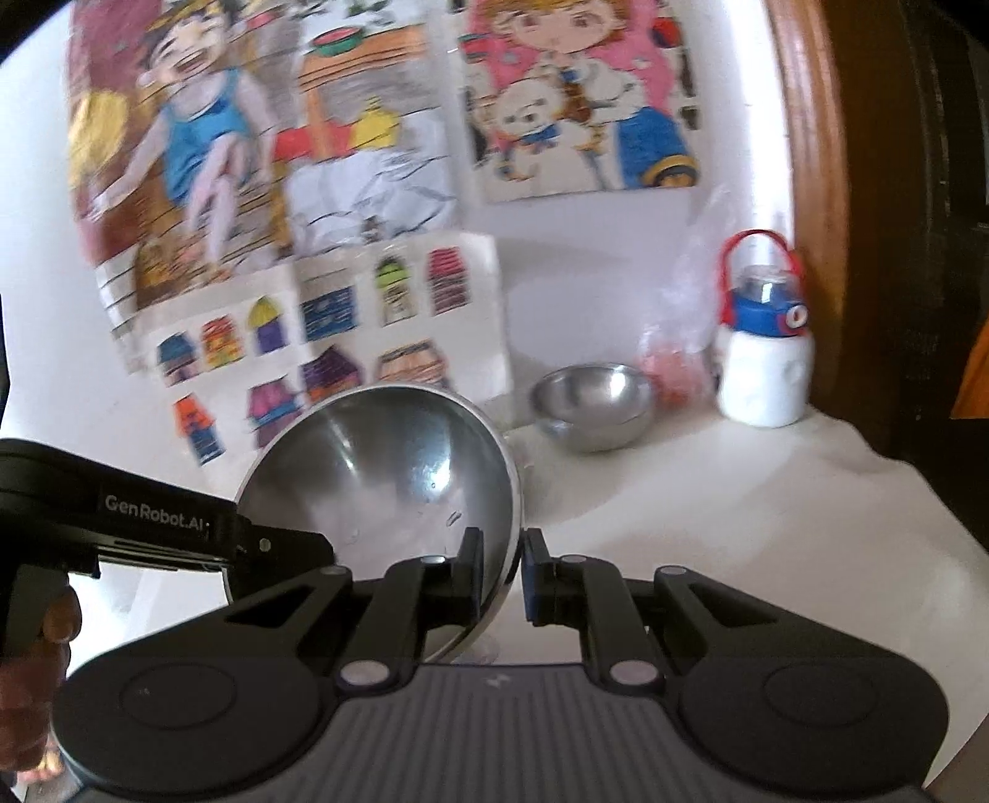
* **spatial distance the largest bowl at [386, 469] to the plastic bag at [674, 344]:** 328mm
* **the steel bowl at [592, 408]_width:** 117mm
